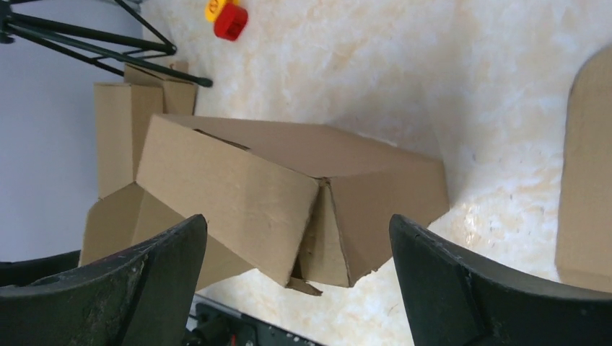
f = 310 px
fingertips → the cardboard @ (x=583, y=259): 32.0 centimeters
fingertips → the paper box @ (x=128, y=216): 22.2 centimeters
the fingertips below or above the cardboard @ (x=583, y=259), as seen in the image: above
